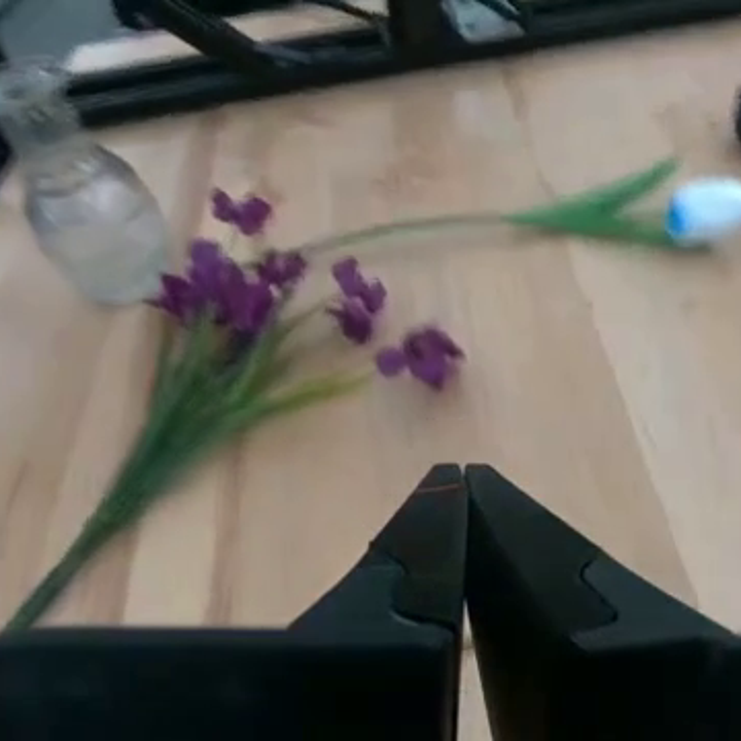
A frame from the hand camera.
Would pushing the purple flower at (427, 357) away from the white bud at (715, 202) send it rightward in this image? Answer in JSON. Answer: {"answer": "no"}
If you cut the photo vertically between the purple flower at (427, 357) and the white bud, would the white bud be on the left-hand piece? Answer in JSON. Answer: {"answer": "no"}
